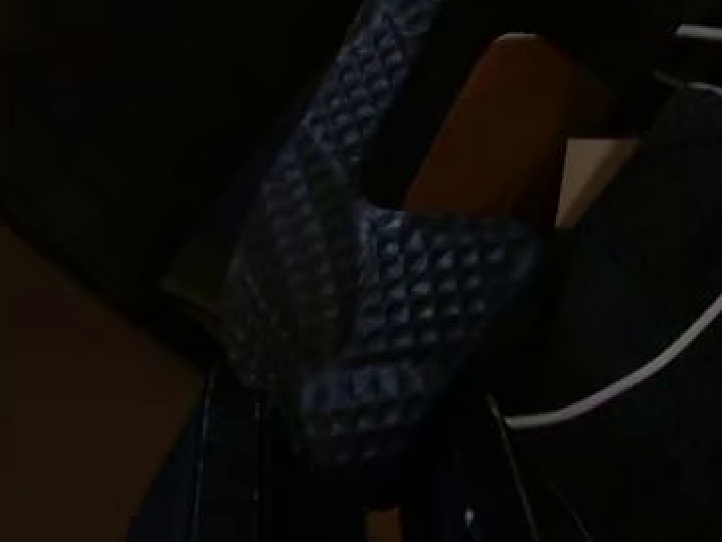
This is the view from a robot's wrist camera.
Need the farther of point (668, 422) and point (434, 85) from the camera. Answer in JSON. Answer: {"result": "point (668, 422)"}
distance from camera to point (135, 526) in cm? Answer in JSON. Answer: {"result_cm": 7.3}
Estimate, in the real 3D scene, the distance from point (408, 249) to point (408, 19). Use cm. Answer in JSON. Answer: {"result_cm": 2.4}
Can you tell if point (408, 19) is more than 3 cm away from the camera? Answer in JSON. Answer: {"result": true}
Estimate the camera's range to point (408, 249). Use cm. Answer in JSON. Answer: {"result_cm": 7.3}
